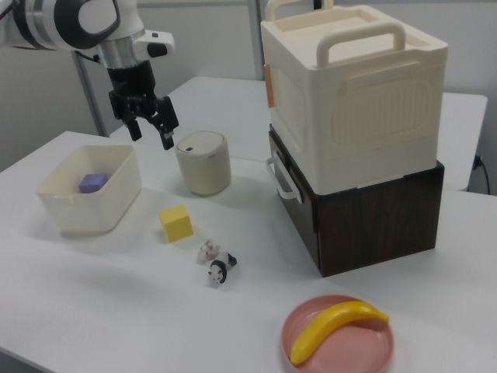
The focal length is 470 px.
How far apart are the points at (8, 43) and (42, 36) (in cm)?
6.9
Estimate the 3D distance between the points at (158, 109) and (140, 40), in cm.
12.1
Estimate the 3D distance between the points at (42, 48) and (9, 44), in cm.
4.7
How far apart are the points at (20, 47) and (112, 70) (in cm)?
14.7
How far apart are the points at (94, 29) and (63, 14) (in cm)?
4.7
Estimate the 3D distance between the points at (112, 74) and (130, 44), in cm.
6.6
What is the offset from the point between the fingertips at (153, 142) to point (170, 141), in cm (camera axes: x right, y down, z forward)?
4.0, 0.1, -4.2
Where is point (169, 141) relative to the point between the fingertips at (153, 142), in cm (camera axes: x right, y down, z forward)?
3.9, 0.3, -4.3
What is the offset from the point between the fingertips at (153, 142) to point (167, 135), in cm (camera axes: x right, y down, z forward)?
3.6, -0.8, -5.2
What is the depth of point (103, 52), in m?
0.781
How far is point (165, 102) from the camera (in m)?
0.832
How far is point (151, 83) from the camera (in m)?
0.837
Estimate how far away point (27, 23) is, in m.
0.691
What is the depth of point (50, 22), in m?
0.666
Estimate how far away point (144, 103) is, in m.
0.847
